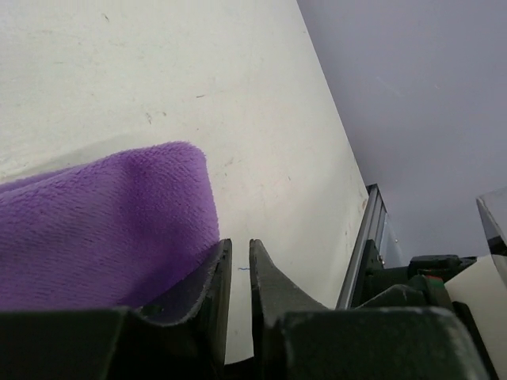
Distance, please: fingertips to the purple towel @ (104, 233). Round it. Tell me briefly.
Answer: Close to 6 centimeters.
